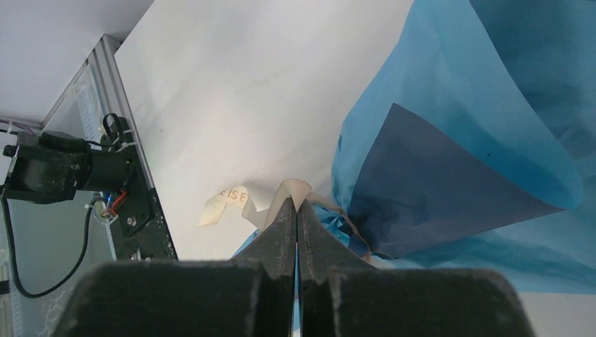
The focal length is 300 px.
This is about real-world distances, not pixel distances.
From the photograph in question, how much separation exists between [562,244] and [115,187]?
518mm

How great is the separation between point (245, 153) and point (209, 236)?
4.53 inches

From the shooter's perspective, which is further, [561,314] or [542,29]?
[542,29]

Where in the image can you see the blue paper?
[456,105]

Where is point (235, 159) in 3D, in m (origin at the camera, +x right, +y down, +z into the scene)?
(-0.081, -0.011, 0.375)

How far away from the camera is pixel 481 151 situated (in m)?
0.152

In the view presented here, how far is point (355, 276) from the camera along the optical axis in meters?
0.032

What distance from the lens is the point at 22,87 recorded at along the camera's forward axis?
60.3 cm

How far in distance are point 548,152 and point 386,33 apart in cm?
20.8

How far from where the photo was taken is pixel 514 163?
0.466 ft

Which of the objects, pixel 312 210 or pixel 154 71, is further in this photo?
pixel 154 71

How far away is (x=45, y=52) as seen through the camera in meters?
0.570

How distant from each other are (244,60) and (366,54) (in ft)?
0.547

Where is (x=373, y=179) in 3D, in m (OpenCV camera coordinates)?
(0.045, 0.007, 0.186)

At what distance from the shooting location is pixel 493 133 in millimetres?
145

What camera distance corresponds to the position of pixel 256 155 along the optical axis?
35.9 cm

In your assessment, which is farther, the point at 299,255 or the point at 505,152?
the point at 505,152

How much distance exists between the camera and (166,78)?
0.471 metres
